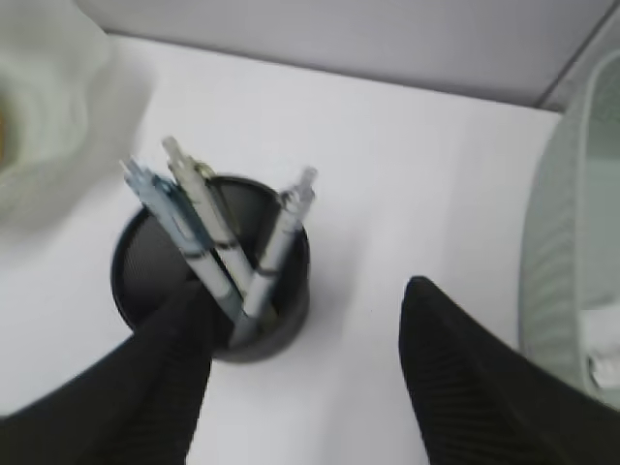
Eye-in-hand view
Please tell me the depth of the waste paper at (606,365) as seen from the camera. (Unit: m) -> Approximately 0.269 m
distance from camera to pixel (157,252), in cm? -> Approximately 21.4 cm
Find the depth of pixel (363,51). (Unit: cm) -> Approximately 33.2 cm
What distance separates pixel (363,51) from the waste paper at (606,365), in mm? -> Approximately 245 mm
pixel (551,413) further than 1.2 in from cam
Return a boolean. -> True
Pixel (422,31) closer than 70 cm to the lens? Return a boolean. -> True
